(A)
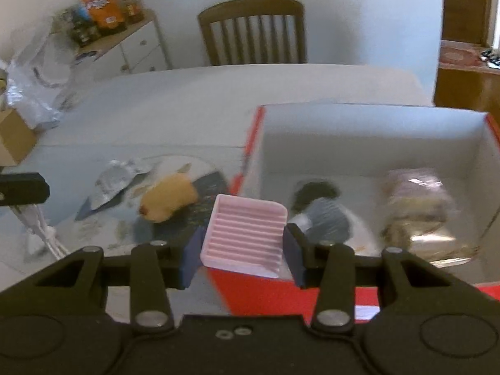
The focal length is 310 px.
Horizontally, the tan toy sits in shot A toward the left.
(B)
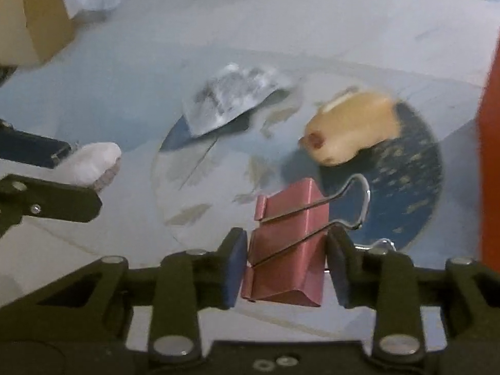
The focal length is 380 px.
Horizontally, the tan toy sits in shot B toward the right.
